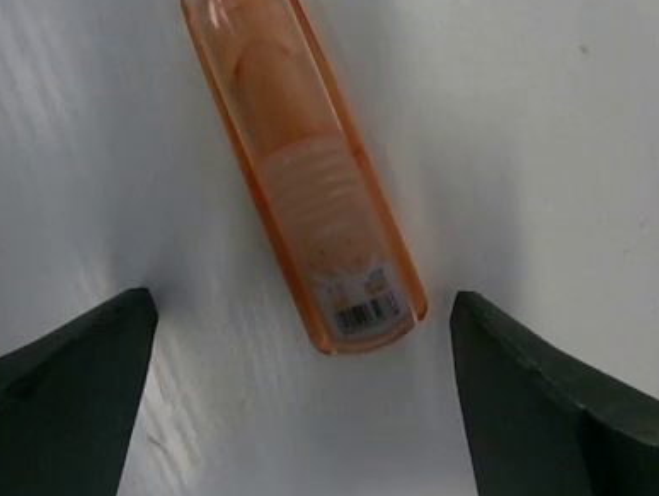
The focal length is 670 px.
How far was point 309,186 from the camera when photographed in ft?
0.424

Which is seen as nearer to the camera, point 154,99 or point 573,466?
point 573,466

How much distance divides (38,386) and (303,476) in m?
0.093

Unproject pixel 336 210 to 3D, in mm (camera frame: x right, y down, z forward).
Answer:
(1, -7, 131)

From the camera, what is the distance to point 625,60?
135 mm

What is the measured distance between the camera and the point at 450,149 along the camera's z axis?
0.140 meters

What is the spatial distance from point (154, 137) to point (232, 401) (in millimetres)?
65

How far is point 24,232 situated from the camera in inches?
5.61

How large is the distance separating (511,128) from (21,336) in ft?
0.387

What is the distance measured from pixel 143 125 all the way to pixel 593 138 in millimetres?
94

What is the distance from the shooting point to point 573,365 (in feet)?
0.326

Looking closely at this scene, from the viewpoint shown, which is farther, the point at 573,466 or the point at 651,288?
the point at 651,288

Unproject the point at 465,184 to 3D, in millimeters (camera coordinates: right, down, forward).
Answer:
(29, -14, 143)

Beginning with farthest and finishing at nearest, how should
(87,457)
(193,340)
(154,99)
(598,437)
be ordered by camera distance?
(193,340) > (154,99) > (87,457) > (598,437)

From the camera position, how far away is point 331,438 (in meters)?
0.166

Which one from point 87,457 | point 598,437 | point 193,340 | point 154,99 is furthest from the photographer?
point 193,340

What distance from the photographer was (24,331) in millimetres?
151

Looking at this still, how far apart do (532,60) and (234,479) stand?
0.121 meters

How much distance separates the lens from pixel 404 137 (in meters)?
0.139

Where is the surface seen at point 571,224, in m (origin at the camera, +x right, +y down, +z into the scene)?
(0.054, -0.005, 0.148)

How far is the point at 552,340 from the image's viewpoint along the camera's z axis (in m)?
0.159

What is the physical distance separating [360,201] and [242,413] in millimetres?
64

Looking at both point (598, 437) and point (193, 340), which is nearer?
point (598, 437)
